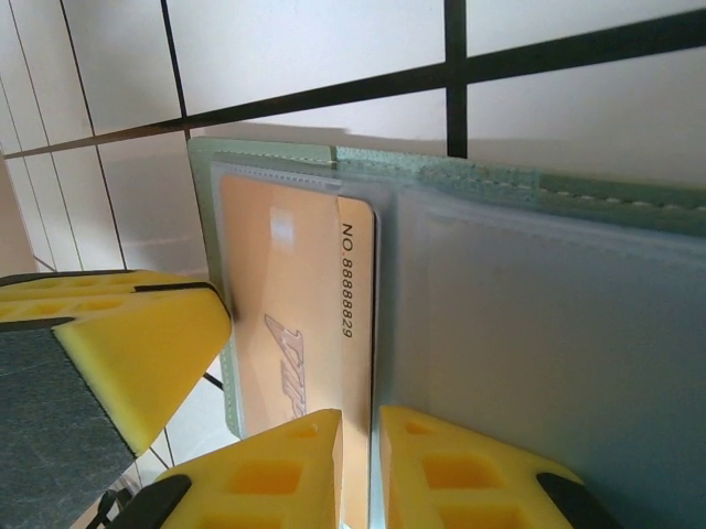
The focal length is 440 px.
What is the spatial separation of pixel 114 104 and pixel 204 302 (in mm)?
113

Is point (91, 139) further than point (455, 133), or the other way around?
point (91, 139)

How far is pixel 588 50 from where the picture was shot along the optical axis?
0.055m

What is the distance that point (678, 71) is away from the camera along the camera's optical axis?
50 millimetres

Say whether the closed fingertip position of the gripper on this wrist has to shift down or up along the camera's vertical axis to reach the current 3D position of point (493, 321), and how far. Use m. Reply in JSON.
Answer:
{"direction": "up", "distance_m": 0.026}

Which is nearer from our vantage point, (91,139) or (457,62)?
(457,62)

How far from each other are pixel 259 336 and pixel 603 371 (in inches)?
3.53

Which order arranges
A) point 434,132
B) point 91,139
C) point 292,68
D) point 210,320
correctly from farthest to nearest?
point 91,139
point 210,320
point 292,68
point 434,132

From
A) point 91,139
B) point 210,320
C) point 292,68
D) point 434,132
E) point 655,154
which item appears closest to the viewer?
point 655,154

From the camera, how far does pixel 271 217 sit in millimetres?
104

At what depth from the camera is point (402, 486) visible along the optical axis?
0.202 ft

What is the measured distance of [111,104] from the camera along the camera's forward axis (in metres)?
0.179

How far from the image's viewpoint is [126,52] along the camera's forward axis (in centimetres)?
15.6

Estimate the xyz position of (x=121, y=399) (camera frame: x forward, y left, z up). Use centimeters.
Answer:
(9.6, 5.1, -2.9)

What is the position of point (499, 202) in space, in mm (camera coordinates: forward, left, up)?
(64, -22, 10)

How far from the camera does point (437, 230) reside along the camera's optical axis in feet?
0.233

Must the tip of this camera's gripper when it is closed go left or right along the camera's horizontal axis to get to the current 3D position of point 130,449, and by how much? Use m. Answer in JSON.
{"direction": "left", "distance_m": 0.053}

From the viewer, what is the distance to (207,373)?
181 millimetres

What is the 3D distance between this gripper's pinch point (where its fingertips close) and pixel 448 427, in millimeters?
22

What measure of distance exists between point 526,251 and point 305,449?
0.047m

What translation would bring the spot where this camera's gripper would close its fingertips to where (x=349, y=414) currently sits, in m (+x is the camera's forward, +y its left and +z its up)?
(0.006, 0.003, 0.001)

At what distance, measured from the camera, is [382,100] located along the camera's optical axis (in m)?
0.081

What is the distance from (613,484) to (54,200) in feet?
1.173

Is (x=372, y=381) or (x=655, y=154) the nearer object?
(x=655, y=154)

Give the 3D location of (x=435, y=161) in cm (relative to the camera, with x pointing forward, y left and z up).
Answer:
(7.4, -1.4, 1.8)

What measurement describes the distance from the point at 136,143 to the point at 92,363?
11.0 centimetres

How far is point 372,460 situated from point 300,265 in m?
0.047
